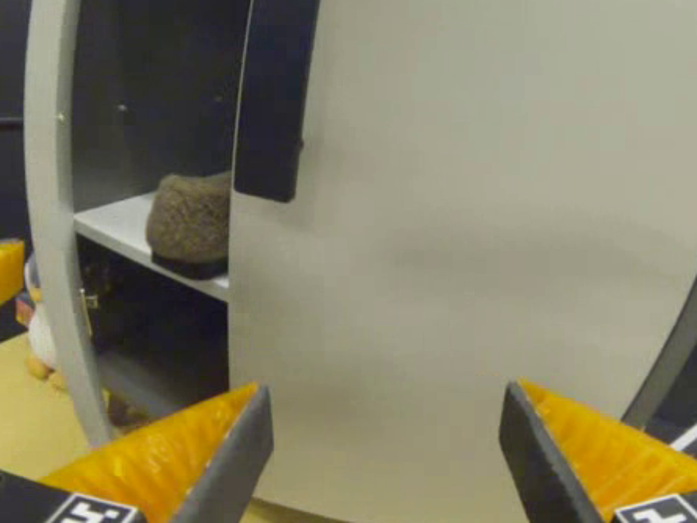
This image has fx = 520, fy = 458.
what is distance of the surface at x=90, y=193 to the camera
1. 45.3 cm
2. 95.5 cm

1.

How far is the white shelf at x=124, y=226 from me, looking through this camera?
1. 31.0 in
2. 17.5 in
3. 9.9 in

2.

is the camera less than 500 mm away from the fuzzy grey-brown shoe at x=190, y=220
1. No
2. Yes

2.

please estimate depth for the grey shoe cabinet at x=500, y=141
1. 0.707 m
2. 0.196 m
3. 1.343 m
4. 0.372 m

2.

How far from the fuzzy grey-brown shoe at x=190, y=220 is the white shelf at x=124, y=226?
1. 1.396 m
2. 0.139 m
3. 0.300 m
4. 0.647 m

2.

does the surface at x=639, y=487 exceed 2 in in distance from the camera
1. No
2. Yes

2.

